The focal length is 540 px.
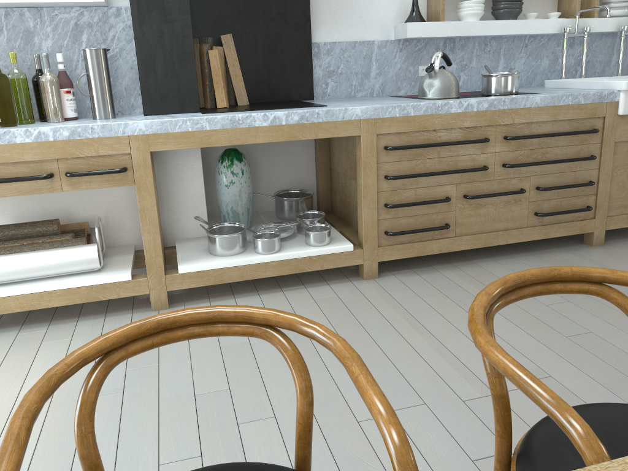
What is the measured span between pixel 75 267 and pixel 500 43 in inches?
126

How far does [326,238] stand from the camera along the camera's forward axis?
9.81 ft

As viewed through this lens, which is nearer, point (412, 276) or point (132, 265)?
point (132, 265)

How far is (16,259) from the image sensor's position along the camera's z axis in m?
2.58

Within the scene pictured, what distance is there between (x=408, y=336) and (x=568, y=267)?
1321mm

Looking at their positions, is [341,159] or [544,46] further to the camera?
[544,46]

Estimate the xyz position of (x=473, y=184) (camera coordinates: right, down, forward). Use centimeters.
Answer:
(91, -20, 312)

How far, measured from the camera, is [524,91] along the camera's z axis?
11.5ft

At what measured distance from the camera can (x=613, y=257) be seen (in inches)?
128

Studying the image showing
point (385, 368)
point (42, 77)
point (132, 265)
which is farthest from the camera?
point (132, 265)

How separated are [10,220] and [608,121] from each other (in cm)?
347

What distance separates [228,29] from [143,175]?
4.12 feet

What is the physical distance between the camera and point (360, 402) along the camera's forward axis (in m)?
1.96

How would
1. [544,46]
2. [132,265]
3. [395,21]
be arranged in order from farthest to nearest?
1. [544,46]
2. [395,21]
3. [132,265]

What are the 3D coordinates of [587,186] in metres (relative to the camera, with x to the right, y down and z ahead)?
(1.65, -0.20, 3.27)

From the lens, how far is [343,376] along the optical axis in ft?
6.95

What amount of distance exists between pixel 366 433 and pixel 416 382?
36 cm

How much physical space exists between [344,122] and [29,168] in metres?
1.52

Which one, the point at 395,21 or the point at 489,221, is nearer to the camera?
the point at 489,221

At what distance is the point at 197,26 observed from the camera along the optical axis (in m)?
3.31

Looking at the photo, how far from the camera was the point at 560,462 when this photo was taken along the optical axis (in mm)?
932

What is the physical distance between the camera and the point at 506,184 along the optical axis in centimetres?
318

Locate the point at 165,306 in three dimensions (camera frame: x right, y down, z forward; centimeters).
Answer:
(-77, 45, 280)
